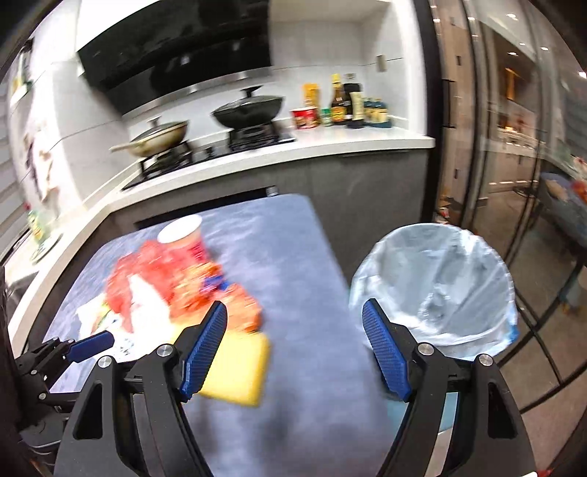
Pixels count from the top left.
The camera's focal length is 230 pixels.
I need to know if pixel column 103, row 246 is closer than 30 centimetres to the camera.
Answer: no
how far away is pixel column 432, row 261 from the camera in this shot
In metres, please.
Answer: That's 0.383 metres.
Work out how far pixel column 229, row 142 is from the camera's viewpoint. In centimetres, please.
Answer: 84.6 centimetres, roughly.
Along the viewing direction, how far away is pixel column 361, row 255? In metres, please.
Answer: 1.020 metres from the camera.
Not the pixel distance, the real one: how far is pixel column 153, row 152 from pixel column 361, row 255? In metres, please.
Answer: It comes to 1.040 metres.
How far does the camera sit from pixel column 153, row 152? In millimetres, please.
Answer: Around 770 millimetres.
